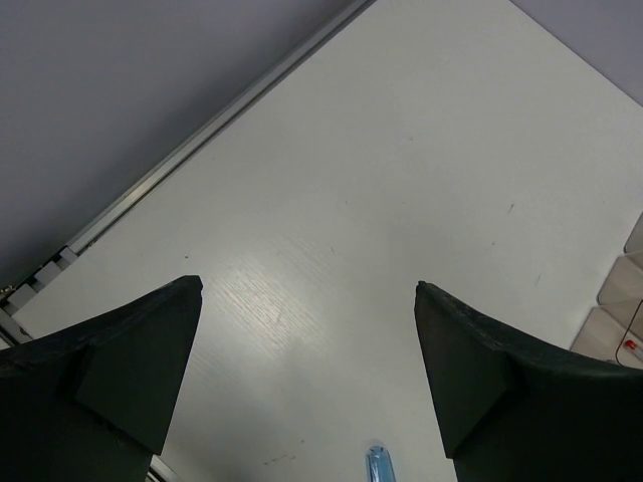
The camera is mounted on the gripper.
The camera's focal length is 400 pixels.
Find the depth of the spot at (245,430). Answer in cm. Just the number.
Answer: 35.2
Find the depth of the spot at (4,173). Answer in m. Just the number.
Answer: 0.297
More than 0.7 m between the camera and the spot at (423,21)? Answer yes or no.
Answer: No
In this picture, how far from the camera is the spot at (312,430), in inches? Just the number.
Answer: 14.2
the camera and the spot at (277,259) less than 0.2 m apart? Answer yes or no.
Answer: No
